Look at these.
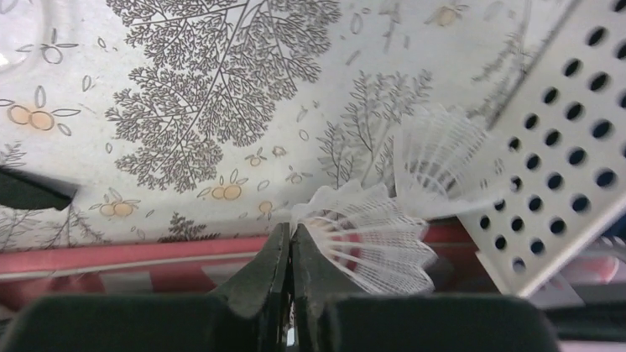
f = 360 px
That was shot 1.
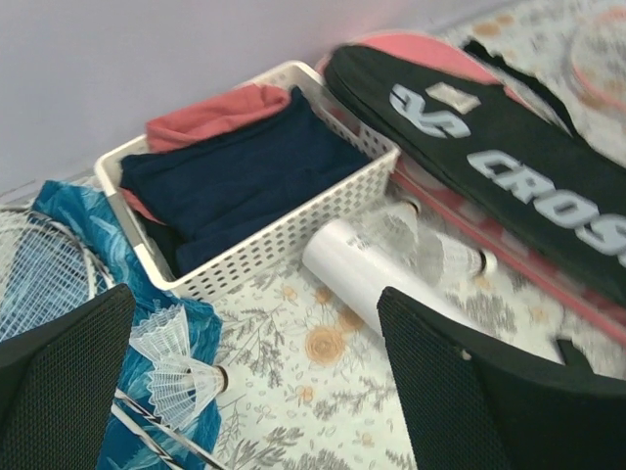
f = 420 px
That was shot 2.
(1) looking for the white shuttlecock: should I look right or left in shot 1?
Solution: Right
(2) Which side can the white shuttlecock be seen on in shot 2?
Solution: Left
